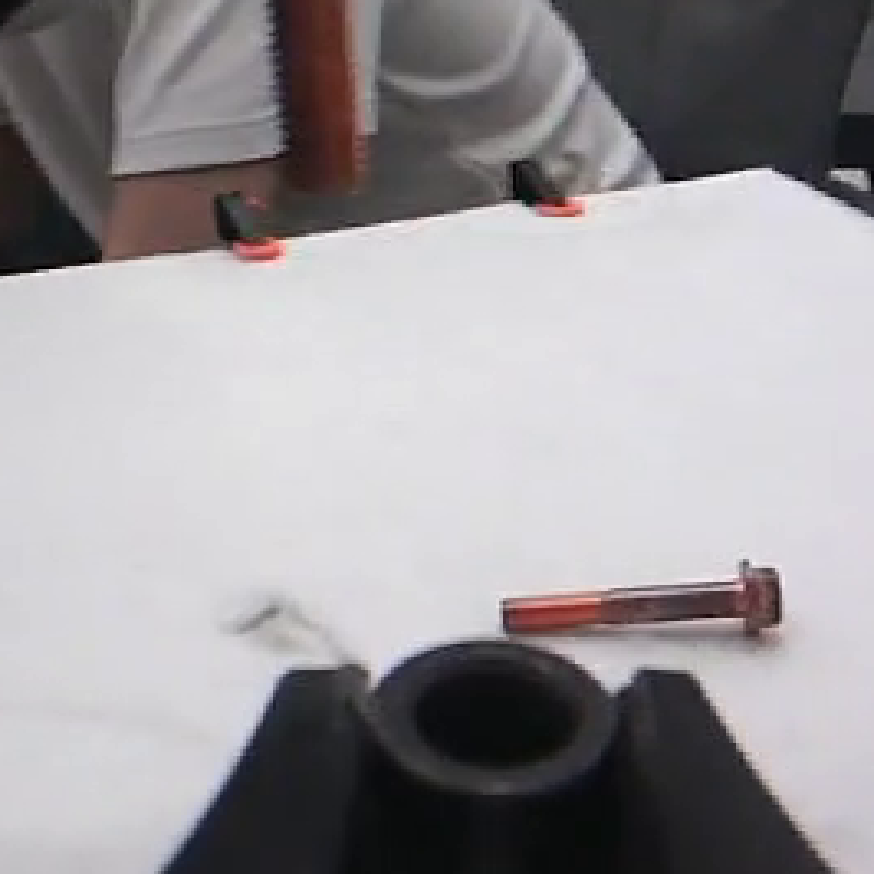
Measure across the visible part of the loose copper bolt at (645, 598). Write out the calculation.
Real size ≈ 7.2 cm
Edge pixels: (504, 598), (780, 598)
Apparent size = 780 − 504 = 276 px
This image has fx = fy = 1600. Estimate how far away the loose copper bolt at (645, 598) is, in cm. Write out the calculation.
Distance from the camera = focal length × real size / apparent size = 1600 × 7.2 / 276 = 41.7 cm
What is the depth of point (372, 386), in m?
0.558
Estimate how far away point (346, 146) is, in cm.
18.4
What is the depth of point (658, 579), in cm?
44.4
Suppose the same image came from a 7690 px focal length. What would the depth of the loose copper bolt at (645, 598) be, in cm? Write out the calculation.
Distance from the camera = focal length × real size / apparent size = 7690 × 7.2 / 276 = 200.6 cm
